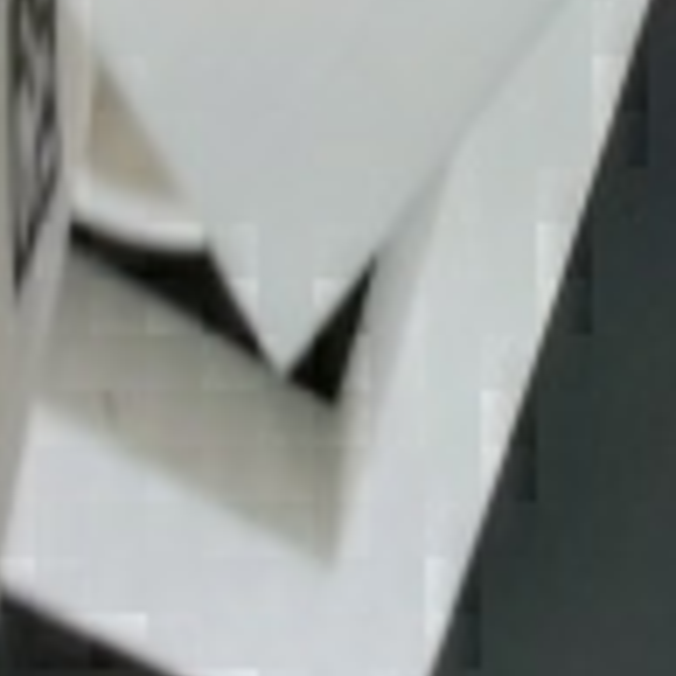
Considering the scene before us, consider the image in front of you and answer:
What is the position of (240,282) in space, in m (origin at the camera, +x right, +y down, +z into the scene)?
(-0.008, -0.003, 0.095)

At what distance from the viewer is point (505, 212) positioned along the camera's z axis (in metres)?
0.160

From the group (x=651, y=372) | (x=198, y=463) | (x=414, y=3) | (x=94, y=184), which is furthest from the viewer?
(x=651, y=372)

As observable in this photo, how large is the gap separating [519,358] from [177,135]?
0.087 m

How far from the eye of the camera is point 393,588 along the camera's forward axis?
17.9cm

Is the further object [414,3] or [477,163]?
[477,163]

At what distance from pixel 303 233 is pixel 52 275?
50 millimetres

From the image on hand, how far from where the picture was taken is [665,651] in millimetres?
220

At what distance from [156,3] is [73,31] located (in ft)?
0.177

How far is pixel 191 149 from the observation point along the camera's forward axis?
91 mm

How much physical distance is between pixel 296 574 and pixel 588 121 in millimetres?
62

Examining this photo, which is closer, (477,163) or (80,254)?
(477,163)

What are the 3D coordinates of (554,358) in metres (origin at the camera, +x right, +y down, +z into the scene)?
(0.040, 0.002, 0.201)

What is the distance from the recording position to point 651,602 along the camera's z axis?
0.216 metres

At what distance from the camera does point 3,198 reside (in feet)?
0.361

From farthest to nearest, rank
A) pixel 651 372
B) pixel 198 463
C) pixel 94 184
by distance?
1. pixel 651 372
2. pixel 198 463
3. pixel 94 184

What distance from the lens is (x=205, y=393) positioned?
188mm

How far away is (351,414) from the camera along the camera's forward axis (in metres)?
0.191

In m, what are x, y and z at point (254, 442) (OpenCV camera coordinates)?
(-0.014, 0.010, 0.186)

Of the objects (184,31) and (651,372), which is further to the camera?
(651,372)

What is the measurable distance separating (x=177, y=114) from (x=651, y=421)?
0.449 feet

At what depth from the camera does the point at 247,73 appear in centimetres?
9.0
